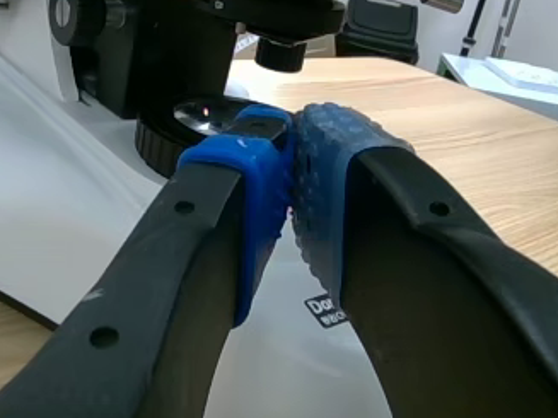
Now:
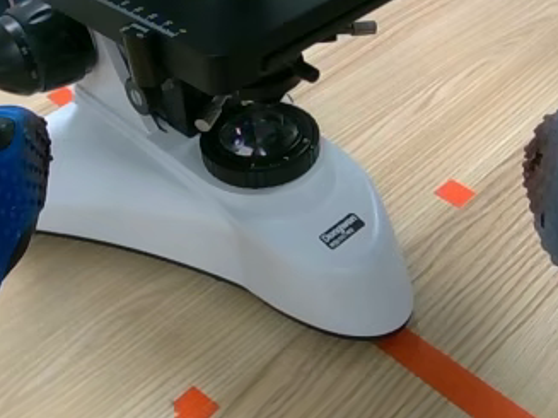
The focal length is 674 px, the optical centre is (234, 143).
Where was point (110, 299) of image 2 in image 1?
out of view
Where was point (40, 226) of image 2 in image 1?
out of view
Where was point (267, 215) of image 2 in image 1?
hidden
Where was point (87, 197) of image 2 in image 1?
out of view
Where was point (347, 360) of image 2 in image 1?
out of view
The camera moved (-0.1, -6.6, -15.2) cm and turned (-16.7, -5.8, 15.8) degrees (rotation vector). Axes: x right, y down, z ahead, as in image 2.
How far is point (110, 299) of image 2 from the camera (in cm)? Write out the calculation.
Match in image 1: out of view, so can't triangulate
Depth by eye ≈ 39.1 cm
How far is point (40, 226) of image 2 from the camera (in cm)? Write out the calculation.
Match in image 1: out of view, so can't triangulate
Depth by eye ≈ 41.9 cm
